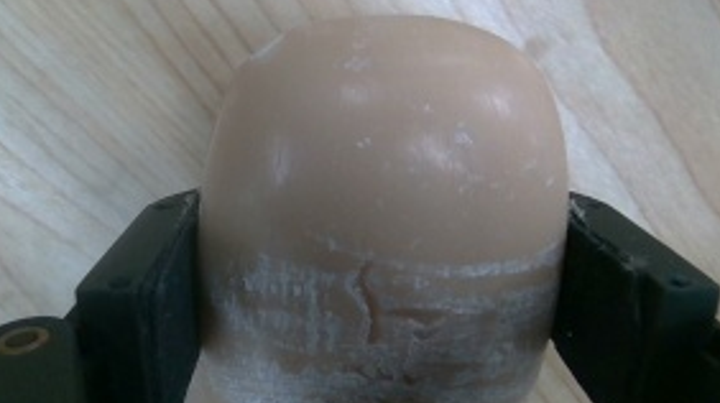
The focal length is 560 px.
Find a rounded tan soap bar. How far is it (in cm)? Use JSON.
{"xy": [384, 210], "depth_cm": 6.7}
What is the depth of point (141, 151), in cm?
10.4
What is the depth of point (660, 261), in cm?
7.0
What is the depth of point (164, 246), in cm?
7.1
